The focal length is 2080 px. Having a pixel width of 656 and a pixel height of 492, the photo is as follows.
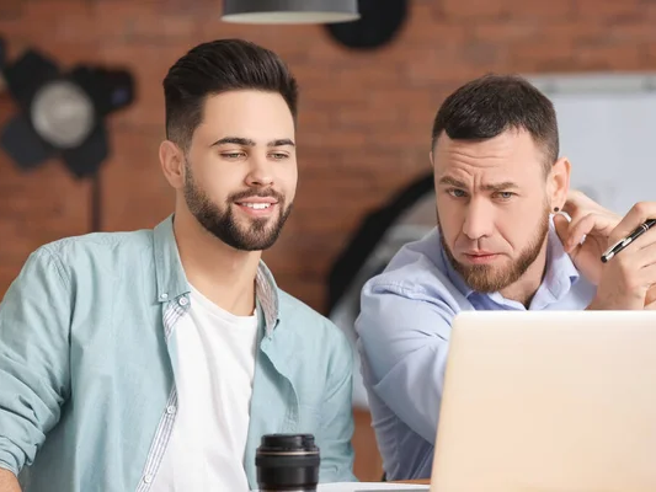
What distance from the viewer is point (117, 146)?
363 inches

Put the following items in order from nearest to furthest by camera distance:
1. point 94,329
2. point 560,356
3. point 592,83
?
point 560,356 < point 94,329 < point 592,83

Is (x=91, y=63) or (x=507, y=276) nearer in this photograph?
(x=507, y=276)

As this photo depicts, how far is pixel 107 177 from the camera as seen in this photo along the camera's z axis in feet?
30.3

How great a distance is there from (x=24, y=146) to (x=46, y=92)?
0.35 meters

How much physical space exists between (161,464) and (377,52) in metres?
5.45

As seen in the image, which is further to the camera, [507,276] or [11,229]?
[11,229]

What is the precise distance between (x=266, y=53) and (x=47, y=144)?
4.88m

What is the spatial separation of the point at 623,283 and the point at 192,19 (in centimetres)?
532

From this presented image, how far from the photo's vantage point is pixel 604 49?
8.91 metres

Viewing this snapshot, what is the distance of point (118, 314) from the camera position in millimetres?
3866

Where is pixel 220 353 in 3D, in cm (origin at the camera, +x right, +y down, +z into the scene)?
(-20, 21, 396)

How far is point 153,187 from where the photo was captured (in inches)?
363

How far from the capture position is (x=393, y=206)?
8687mm

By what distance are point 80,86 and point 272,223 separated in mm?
5144

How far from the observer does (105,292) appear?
3850 mm

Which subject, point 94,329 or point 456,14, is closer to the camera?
point 94,329

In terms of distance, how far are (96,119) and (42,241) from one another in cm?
66

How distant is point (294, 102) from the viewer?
4.30 metres

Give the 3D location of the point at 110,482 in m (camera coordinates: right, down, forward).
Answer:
(-0.39, 0.42, 3.70)

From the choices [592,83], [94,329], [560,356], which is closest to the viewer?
[560,356]

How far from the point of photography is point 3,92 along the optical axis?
924cm

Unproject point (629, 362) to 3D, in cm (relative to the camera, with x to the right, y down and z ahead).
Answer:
(39, 15, 267)
